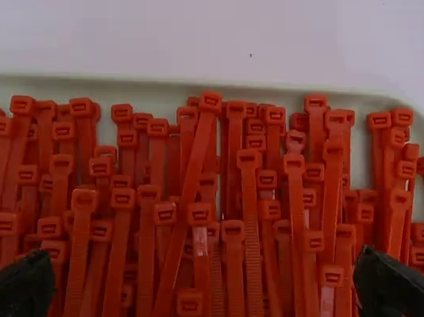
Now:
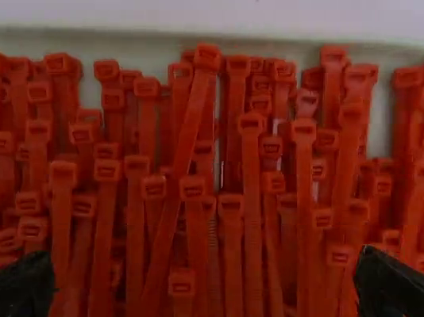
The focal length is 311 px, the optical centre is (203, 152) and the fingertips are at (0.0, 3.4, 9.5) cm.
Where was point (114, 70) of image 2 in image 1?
[129, 113]
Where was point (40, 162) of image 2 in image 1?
[62, 191]
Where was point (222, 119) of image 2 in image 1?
[223, 156]
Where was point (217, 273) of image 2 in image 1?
[221, 294]
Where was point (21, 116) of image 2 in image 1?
[45, 152]
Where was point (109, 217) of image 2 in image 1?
[123, 241]
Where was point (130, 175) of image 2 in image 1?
[143, 203]
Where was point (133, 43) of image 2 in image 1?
[146, 91]
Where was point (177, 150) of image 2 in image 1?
[185, 181]
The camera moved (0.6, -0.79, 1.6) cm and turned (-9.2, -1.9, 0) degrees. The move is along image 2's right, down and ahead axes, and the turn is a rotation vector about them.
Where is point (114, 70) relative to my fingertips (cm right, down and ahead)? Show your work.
Same point in image 1: (129, 113)
Lens distortion: small
Corrected for the turn = (129, 113) rotated by (9.2, 1.9, 0) degrees = (138, 61)
Parallax in x = 138 - 114 = 24 px
Pixels from centre = 138 - 203 = -65 px
Depth = (focal length · move right - pixels from centre · move ahead) / parallax = (311 · 0.6 - (-65) · 1.6) / 24 = (186.6 - (-104)) / 24 = 290.6 / 24 = 12.1 cm
Right of the camera = (x - centre x) · depth / focal length = (114 - 203) · 12.1 / 311 = -3.5 cm
Down from the camera = (y - centre y) · depth / focal length = (70 - 152) · 12.1 / 311 = -3.2 cm
Offset = (right, down, depth) - fingertips = (-3.5, -3.2, 12.1) - (0.0, 3.4, 9.5) = (-3.5, -6.6, 2.6) cm
Between the fingers? no
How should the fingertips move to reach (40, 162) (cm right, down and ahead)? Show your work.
Same point in image 1: (62, 191)
Lens distortion: small
Corrected for the turn = (62, 191) rotated by (9.2, 1.9, 0) degrees = (75, 141)
Parallax in x = 75 - 40 = 35 px
Pixels from centre = 75 - 203 = -128 px
Depth = (focal length · move right - pixels from centre · move ahead) / parallax = (311 · 0.6 - (-128) · 1.6) / 35 = (186.6 - (-204.8)) / 35 = 391.4 / 35 = 11.2 cm
Right of the camera = (x - centre x) · depth / focal length = (40 - 203) · 11.2 / 311 = -5.9 cm
Down from the camera = (y - centre y) · depth / focal length = (162 - 152) · 11.2 / 311 = 0.4 cm
Offset = (right, down, depth) - fingertips = (-5.9, 0.4, 11.2) - (0.0, 3.4, 9.5) = (-5.9, -3.0, 1.7) cm
Between the fingers? no
